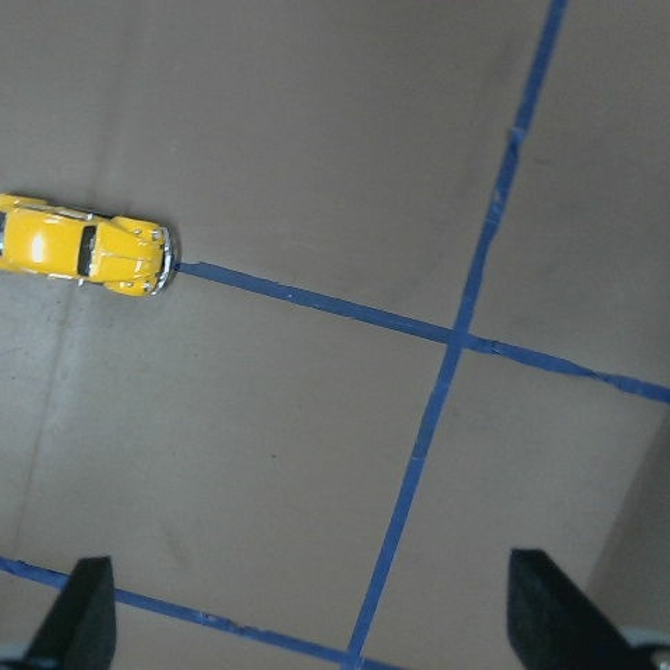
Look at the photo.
Q: I'm aiming for the car: left or right from here?
A: left
Q: In the picture from the camera on the wrist, what's the up/down difference between the blue tape grid at x=455, y=338 and the gripper's direction line, in m?
A: up by 0.026 meters
Q: Give the along-axis distance from the fingertip plane to the car. (Unit: m)
A: approximately 0.238 meters
Q: Is the blue tape grid at x=455, y=338 left or right of the gripper, and by how much, in m?
A: right by 0.116 meters
Q: How far forward of the tool tip is the blue tape grid at x=455, y=338, along the tool axis, in m?
A: approximately 0.268 meters
Q: How big a vertical shift, in the gripper's own frame, aims the gripper at the car, in m?
A: up by 0.092 meters
